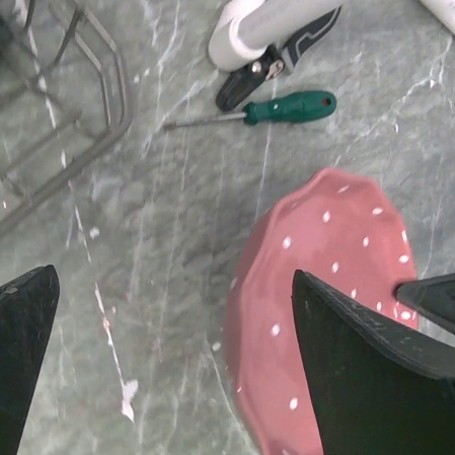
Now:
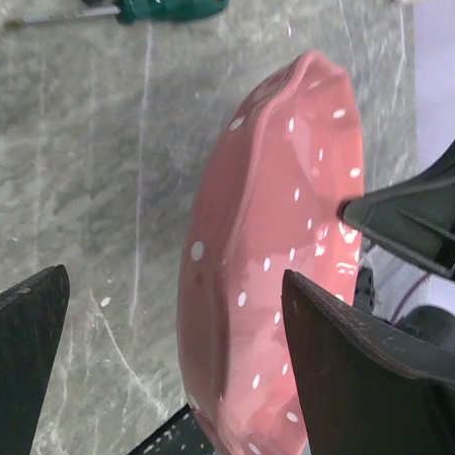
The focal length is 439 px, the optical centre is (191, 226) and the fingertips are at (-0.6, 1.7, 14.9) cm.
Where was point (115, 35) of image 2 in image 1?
[241, 133]
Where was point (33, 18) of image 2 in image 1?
[182, 122]
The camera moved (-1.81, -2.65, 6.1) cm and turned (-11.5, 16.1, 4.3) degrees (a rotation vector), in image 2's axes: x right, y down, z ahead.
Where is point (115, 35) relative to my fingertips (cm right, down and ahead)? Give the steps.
Same point in image 1: (241, 133)
Lens distortion: small, but there's too little parallax to triangulate reliably
Estimated depth ≈ 28.7 cm
Right of the camera = (x - centre x) × depth / focal length = (115 - 191) × 28.7 / 439 = -5.0 cm
Down from the camera = (y - centre y) × depth / focal length = (35 - 226) × 28.7 / 439 = -12.5 cm
Offset = (right, down, depth) - fingertips = (-5.0, -12.5, 28.7) - (-0.6, 1.7, 14.9) = (-4.4, -14.2, 13.8) cm
Would closing now pinch that exact spot? no
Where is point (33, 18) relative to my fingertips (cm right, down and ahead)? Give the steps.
Same point in image 1: (182, 122)
Lens distortion: small
Corrected for the turn = (182, 122) rotated by (11.5, -16.1, -4.3) degrees = (36, 20)
Shift in x = 36 - 33 = 3 px, too small to triangulate
Estimated depth ≈ 25.1 cm
Right of the camera = (x - centre x) × depth / focal length = (33 - 191) × 25.1 / 439 = -9.0 cm
Down from the camera = (y - centre y) × depth / focal length = (18 - 226) × 25.1 / 439 = -11.9 cm
Offset = (right, down, depth) - fingertips = (-9.0, -11.9, 25.1) - (-0.6, 1.7, 14.9) = (-8.4, -13.6, 10.2) cm
Would closing now pinch that exact spot? no
